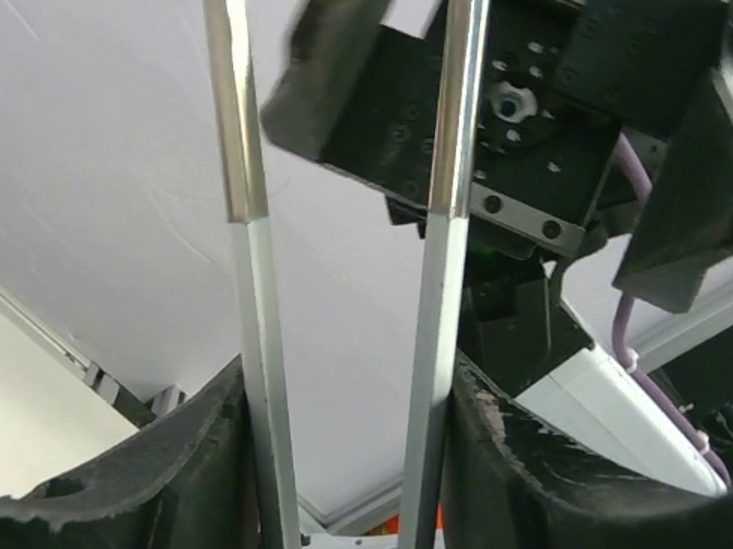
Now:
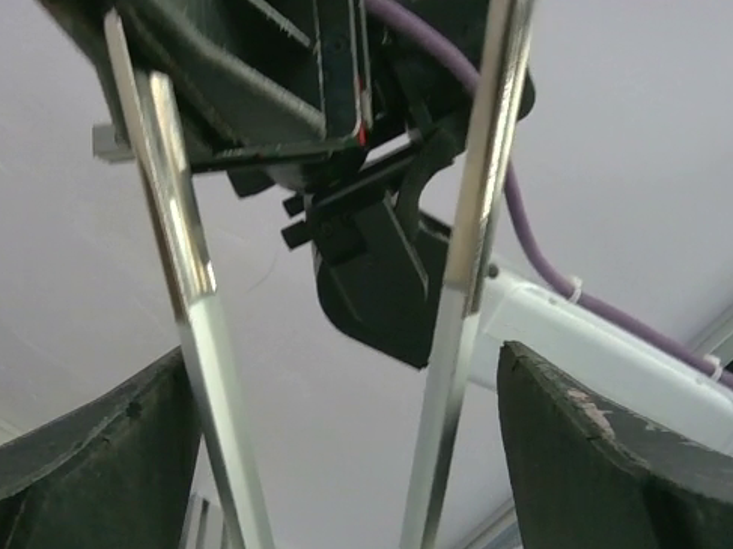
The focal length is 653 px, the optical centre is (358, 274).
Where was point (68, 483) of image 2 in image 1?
on the gripper
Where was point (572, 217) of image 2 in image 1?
hidden
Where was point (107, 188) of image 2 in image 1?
[135, 77]
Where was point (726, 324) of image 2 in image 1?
[695, 312]
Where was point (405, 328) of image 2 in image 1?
moved
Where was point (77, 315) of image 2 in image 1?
[86, 197]
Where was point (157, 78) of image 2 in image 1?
moved
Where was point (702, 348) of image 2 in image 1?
[668, 330]
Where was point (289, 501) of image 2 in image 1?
hidden
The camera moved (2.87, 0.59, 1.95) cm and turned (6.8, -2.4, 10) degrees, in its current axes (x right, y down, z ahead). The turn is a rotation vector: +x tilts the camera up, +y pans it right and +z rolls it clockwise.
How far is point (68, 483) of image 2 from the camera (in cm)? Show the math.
Same point in image 1: it moves with the camera, so can't triangulate
Depth by eye ≈ 7.8 cm
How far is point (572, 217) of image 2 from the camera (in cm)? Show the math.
Same point in image 1: hidden, so can't triangulate
Depth by eye ≈ 63.8 cm
